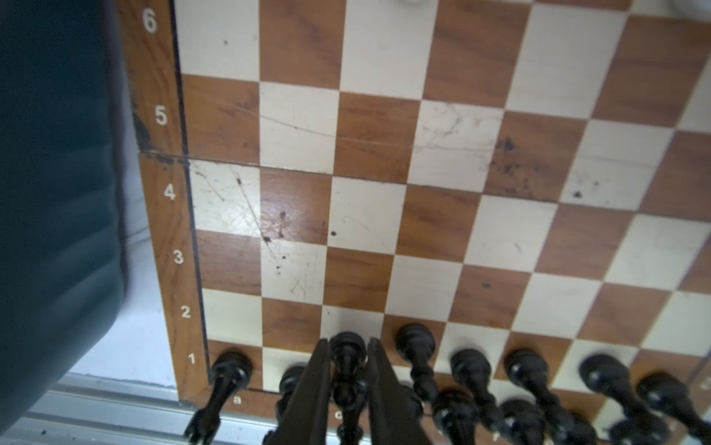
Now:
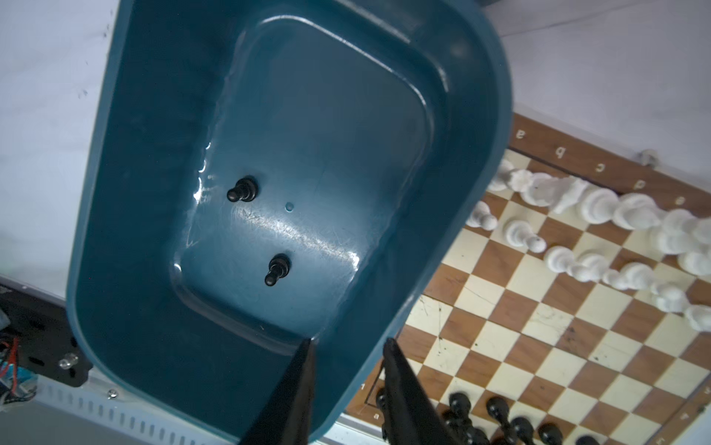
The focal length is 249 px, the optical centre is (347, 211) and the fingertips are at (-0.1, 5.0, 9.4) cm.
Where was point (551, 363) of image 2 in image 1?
[489, 231]
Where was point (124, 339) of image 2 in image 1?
out of view
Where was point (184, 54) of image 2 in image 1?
out of view
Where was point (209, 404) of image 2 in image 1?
out of view
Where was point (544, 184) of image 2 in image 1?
out of view
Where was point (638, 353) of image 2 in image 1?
[667, 157]
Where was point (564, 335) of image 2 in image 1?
[496, 161]
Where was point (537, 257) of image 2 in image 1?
out of view
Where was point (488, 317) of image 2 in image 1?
[333, 168]
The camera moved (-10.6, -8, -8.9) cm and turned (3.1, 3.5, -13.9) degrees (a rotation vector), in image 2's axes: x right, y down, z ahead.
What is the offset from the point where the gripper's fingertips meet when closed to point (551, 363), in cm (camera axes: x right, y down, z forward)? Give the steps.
Same point in image 1: (489, 231)
Lens distortion: small
Corrected for the turn = (489, 231) rotated by (-3.1, -3.5, 13.9) degrees = (461, 275)
Shift in x = 461 - 551 = -90 px
Pixels from centre = 461 - 347 = 114 px
Depth = (focal length · move right - pixels from centre · move ahead) / shift = (249 · (-10.6) - 114 · (-8.9)) / (-90) = (-2639.4 - (-1014.6)) / (-90) = -1624.8 / (-90) = 18.1 cm
Right of the camera ≈ 15.0 cm
Down from the camera ≈ 10.4 cm
Offset = (right, down, depth) - fingertips = (15.0, 10.4, 18.1) - (-0.1, 5.0, 9.4) = (15.1, 5.4, 8.7) cm
Between the fingers? no
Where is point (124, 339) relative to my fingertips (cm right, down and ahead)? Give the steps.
Same point in image 1: out of view, so can't triangulate
Depth ≈ 15.6 cm
Right of the camera ≈ -14.0 cm
Down from the camera ≈ 7.5 cm
Offset = (right, down, depth) - fingertips = (-14.0, 7.5, 15.6) - (-0.1, 5.0, 9.4) = (-13.9, 2.5, 6.2) cm
Between the fingers? no
